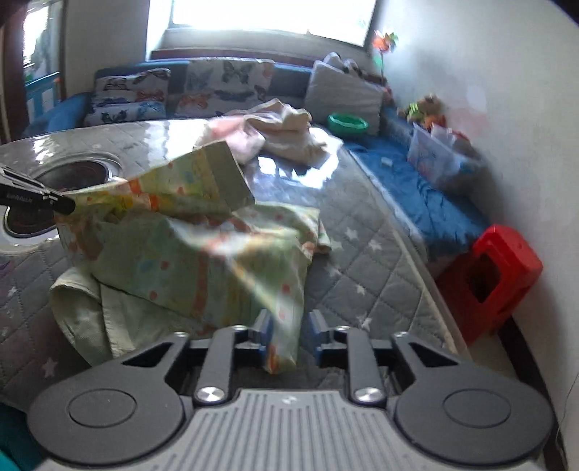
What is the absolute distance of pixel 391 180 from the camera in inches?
48.10

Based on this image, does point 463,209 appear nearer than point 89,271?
No

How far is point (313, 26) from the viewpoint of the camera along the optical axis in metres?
2.052

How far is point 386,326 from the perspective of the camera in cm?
27.0

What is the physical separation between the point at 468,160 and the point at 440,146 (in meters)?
0.177

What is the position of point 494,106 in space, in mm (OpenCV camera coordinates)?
(1170, -815, 1029)

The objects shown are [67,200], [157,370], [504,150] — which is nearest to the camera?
[157,370]

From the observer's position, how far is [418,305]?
298 millimetres

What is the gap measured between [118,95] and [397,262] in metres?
2.001

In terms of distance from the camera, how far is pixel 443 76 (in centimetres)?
136.7

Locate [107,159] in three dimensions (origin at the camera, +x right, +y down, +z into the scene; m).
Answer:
(-0.365, -0.181, 0.427)

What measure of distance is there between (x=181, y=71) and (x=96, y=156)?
1535mm

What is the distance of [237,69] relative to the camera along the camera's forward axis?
4.987ft

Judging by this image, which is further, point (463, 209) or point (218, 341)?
point (463, 209)

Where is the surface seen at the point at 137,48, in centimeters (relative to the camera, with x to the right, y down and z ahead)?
(-115.3, -152.4, 135.9)

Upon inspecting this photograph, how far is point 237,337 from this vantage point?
3.57 inches

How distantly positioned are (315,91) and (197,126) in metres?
1.443

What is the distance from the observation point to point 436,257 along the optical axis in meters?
0.970

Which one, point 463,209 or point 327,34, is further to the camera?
point 327,34

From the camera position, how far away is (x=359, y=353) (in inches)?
2.99

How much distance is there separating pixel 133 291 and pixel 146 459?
0.225 metres

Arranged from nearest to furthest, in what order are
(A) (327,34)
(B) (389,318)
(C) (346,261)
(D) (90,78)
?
(B) (389,318) < (C) (346,261) < (D) (90,78) < (A) (327,34)

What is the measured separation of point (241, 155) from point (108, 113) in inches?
62.41
